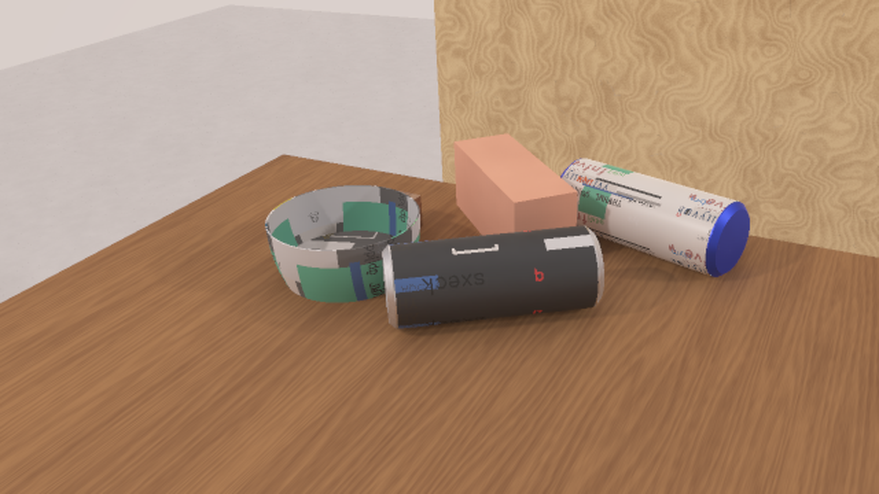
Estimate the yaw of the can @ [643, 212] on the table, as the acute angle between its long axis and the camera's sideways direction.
Approximately 46 deg.
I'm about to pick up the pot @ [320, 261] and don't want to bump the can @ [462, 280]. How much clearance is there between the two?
Approximately 5 millimeters.
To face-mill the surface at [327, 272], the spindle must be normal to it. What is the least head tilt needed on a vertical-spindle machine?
Approximately 83 deg.
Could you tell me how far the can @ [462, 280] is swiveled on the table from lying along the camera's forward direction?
Approximately 84 deg.
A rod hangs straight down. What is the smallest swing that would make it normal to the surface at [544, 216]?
Approximately 90 deg.
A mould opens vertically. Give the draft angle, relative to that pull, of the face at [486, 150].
Approximately 90 deg.
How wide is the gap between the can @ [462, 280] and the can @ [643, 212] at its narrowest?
Approximately 47 millimeters.
